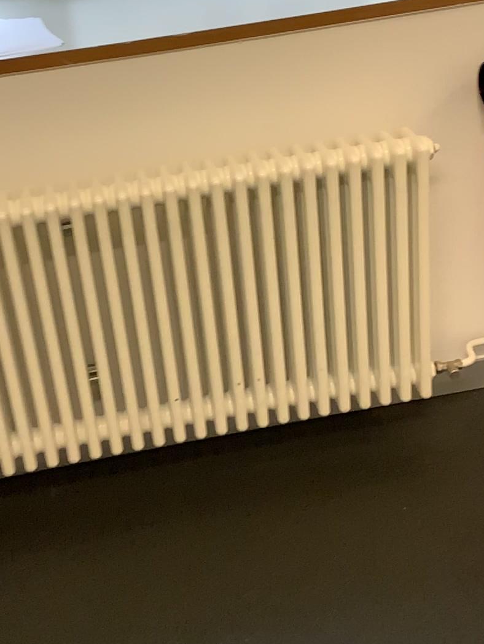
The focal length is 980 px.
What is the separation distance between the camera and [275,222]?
6.43ft

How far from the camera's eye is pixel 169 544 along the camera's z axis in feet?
6.70

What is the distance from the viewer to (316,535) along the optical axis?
204 cm

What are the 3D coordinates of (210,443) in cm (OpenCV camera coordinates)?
(-7, 28, 233)

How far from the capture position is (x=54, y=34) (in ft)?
6.43

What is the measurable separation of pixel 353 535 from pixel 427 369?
411 mm

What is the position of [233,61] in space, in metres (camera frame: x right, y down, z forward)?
(-0.02, -0.52, 1.92)

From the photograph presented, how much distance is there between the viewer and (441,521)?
2042mm

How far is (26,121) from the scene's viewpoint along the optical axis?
1.90 metres

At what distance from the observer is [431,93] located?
2044 millimetres

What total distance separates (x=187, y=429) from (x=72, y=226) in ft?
1.87

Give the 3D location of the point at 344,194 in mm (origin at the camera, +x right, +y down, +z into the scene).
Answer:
(203, -253, 1937)

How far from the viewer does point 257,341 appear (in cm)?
211

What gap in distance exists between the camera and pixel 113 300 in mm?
1986
